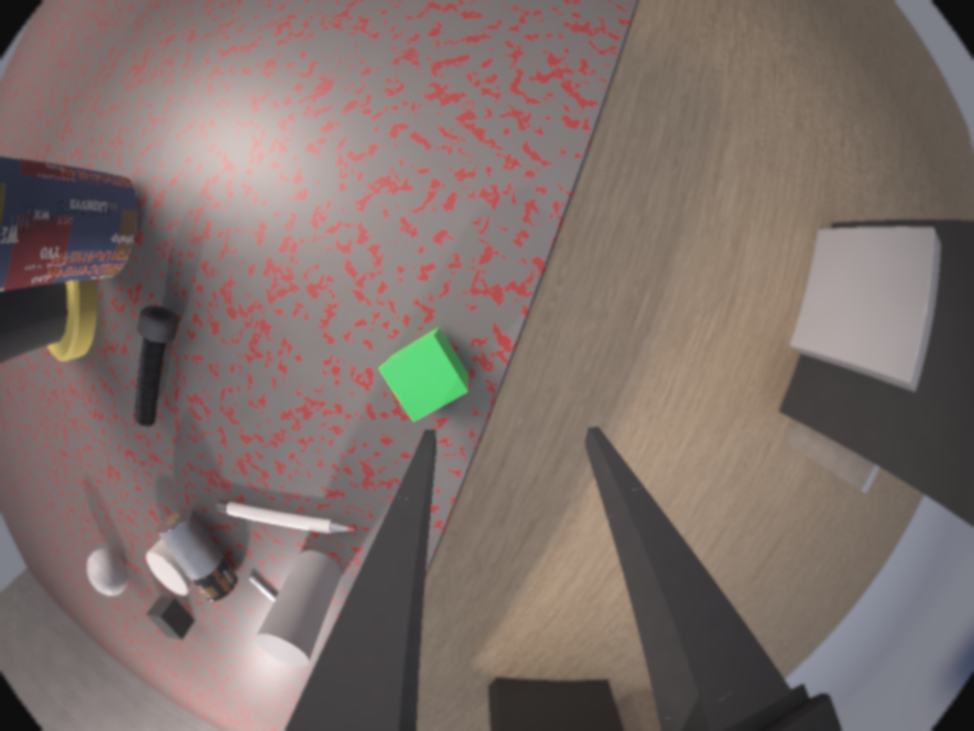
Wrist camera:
Operator: Which way, and how far, should the hand shift sideways to be centered on the block at (174, 614)? Answer in cm. Count left as positive.
Robot: 31.4
Operator: Tell me how to nudge the arm so it's aiming right at the cylinder at (300, 609). Answer in cm. Positive means left and down.
Robot: (10.9, 8.1)
Operator: Check the distance from my fingertips to the battery. Answer in cm.
Robot: 21.9
Operator: If the end effector should aim straight at the bolt, what in-plane move is needed? Answer in cm. Use signs: + is left and down.
Robot: (19.0, -3.5)
Operator: Relative to the gripper, how far over to the left or right is the cube at (425, 375)? Answer in cm. Count left as positive.
Robot: 3.4
Operator: In this wrist-cam shot, is the cylinder at (168, 568) right of the fingers? (yes/no)
Robot: no
Operator: I want to know how far the cylinder at (168, 568) is from the camera. Answer in cm.
Robot: 15.5
